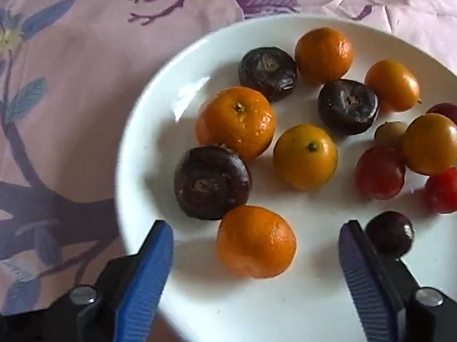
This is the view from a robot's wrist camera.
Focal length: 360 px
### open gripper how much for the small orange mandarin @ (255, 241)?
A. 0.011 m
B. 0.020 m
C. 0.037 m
C

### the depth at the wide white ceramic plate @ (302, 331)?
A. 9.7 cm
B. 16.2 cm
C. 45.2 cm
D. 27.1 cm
B

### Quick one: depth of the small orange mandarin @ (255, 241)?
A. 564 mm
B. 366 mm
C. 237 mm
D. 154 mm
D

